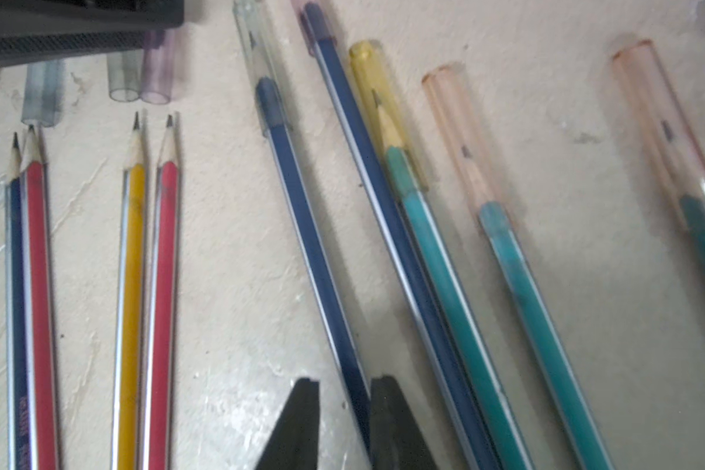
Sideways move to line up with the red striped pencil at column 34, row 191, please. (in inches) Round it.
5 in to the left, roughly.
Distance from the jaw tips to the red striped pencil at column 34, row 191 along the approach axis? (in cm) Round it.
Approximately 6 cm.
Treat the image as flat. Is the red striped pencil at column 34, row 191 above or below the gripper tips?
The red striped pencil at column 34, row 191 appears above the gripper tips in the image.
